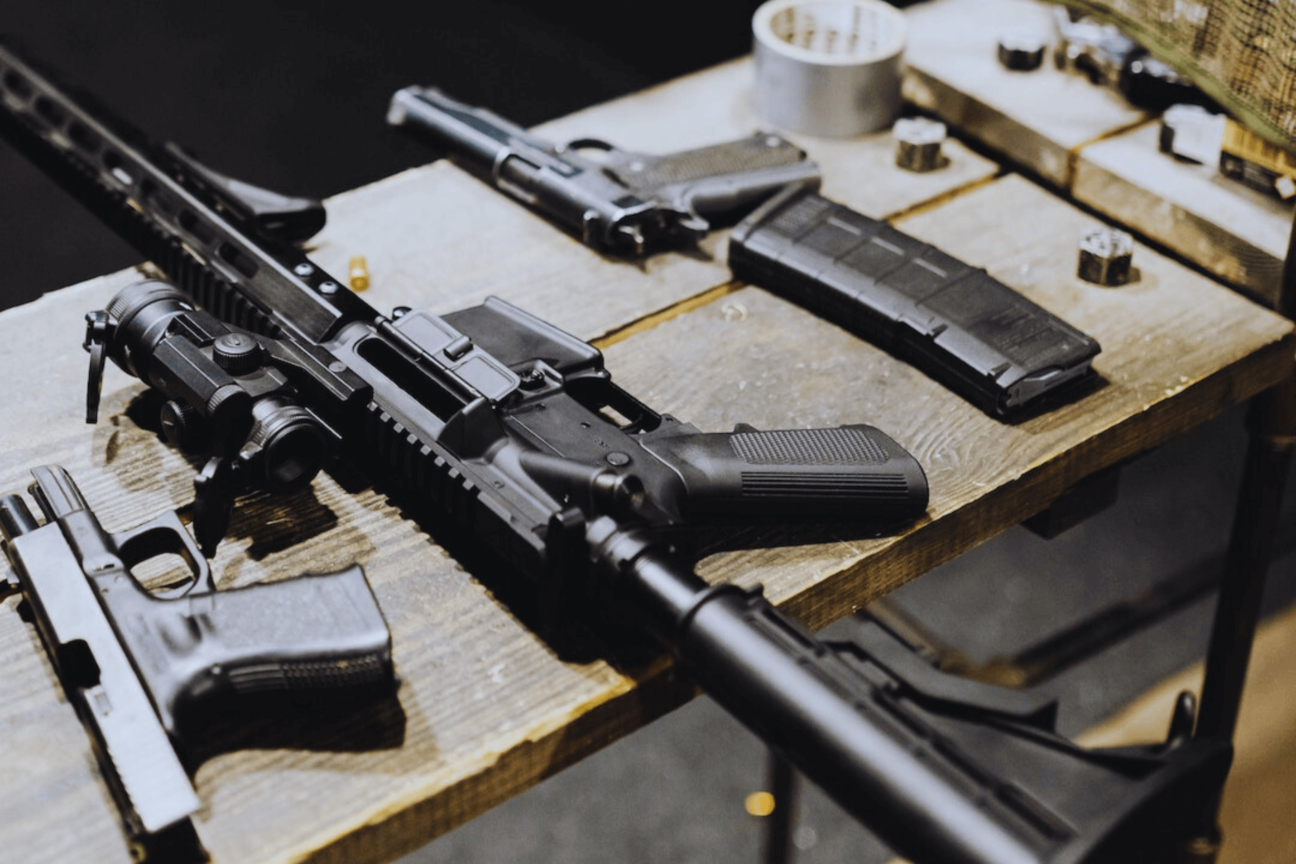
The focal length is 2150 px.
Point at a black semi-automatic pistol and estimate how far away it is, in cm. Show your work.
Position in the image: (607, 174)
Edge pixels: (389, 118), (812, 174)
Size in the image = sqrt((812 - 389)^2 + (174 - 118)^2) = 427 px
Real size: about 20.5 cm
Distance from the camera = focal length * real size / size in the image = 2150 * 20.5 / 427 = 103.2 cm
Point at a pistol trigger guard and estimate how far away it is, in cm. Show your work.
Position in the image: (166, 544)
Edge pixels: (129, 529), (213, 588)
Size in the image = sqrt((213 - 129)^2 + (588 - 529)^2) = 103 px
Real size: about 3.8 cm
Distance from the camera = focal length * real size / size in the image = 2150 * 3.8 / 103 = 79.3 cm
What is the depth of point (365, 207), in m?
1.045
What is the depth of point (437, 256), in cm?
100.4
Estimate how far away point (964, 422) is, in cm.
89.4
